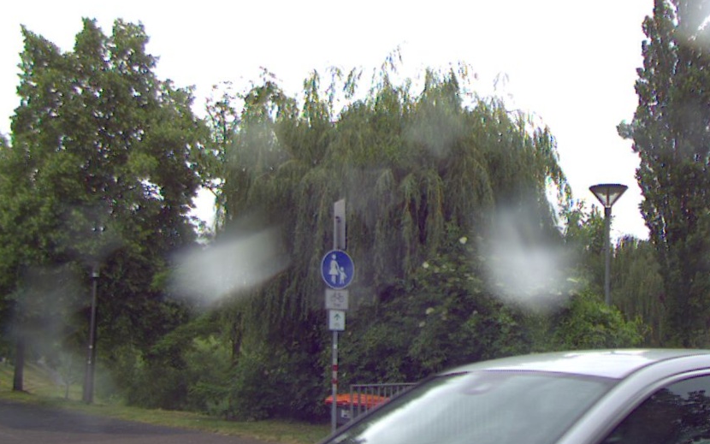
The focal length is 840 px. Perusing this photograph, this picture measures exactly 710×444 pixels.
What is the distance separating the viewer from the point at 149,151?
93.6 ft

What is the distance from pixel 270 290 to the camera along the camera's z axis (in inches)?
727

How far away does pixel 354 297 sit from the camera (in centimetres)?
1650

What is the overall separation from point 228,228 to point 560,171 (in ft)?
25.6

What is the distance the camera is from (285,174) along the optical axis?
19.2m

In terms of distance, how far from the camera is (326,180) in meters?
16.9

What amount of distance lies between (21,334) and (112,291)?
37.1 ft

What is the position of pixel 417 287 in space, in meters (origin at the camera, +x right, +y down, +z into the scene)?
(1.19, 1.21, 15.95)

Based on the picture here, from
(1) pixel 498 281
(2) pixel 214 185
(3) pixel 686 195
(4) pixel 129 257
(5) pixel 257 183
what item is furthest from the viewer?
(3) pixel 686 195

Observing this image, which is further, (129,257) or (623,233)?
(623,233)

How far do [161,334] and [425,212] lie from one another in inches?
542

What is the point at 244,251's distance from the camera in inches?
740

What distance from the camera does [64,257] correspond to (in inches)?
1306

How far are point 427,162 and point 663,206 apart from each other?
57015 mm

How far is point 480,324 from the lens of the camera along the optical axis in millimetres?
14789

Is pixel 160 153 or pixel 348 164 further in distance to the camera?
pixel 160 153

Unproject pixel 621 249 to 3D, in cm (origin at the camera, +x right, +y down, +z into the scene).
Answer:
(2194, 214, 6892)

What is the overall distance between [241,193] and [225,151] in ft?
3.57

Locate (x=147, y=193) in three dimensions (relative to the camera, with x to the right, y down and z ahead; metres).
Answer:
(-7.03, -0.86, 29.25)

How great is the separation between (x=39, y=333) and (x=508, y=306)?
34.0 metres

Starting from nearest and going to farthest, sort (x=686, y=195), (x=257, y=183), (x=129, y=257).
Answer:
(x=257, y=183) < (x=129, y=257) < (x=686, y=195)

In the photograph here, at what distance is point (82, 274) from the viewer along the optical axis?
2877cm

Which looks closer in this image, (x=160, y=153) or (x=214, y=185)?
(x=214, y=185)
